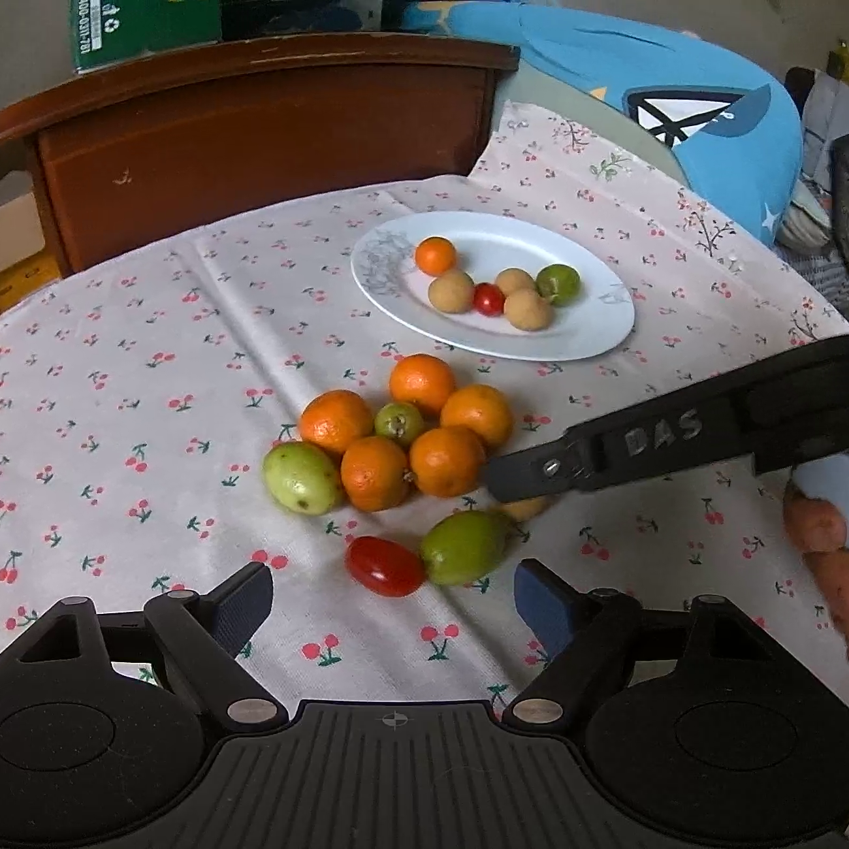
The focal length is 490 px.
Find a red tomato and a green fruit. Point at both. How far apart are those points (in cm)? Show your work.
Red tomato: at (384, 565), depth ≈ 18.0 cm
Green fruit: at (462, 546), depth ≈ 18.2 cm
Gap in the image plane ≈ 3.0 cm
Depth gap = 18.2 − 18.0 = 0.2 cm
Straight-line distance = √(gap in the image plane² + depth gap²) = √(3.0² + 0.2²) = 3.0 cm
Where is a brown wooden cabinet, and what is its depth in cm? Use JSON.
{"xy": [266, 131], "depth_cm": 34.2}
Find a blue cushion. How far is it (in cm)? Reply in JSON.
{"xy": [690, 112], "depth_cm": 27.3}
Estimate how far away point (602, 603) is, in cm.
9.7
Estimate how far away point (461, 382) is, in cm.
26.8
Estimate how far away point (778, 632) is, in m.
0.168
